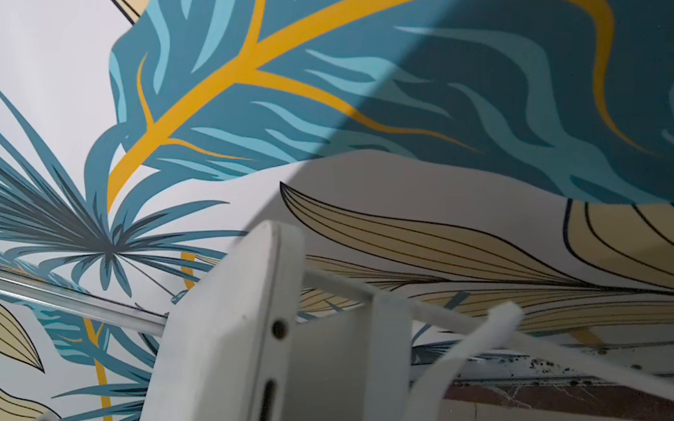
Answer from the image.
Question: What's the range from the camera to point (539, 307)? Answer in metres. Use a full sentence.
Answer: The distance between the camera and point (539, 307) comes out to 0.414 m.

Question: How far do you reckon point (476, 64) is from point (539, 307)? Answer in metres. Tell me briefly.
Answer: From point (476, 64) to point (539, 307) it is 0.277 m.

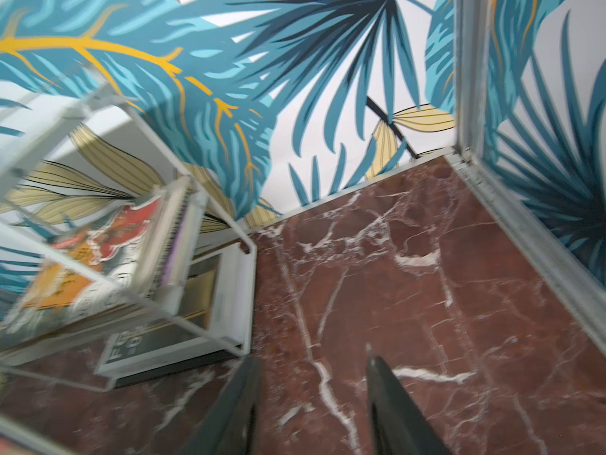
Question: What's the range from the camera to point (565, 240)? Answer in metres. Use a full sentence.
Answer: The distance between the camera and point (565, 240) comes out to 0.359 m.

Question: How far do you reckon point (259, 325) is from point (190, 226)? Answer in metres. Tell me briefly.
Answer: From point (259, 325) to point (190, 226) it is 0.195 m.

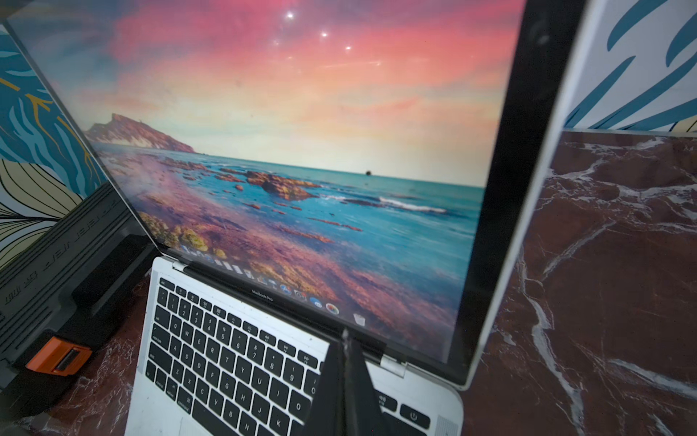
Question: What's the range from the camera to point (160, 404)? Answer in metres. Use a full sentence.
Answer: The distance between the camera and point (160, 404) comes out to 0.247 m.

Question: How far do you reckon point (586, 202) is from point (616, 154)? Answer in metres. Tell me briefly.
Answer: From point (586, 202) to point (616, 154) it is 0.103 m.

